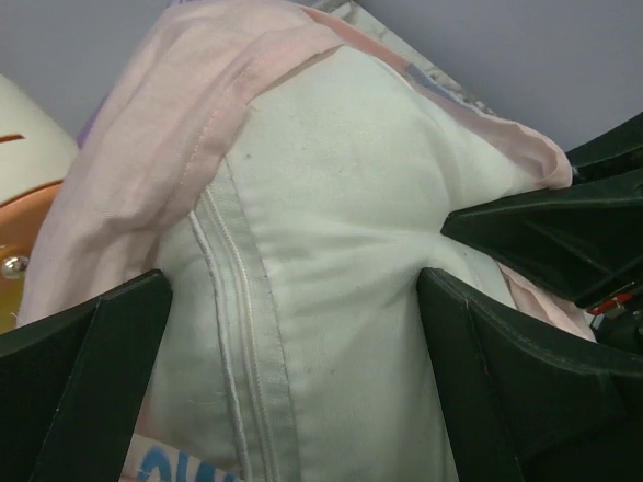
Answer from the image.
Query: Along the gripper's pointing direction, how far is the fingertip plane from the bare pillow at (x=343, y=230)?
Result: 8 mm
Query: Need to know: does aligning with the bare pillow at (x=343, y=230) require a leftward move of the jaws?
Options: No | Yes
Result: No
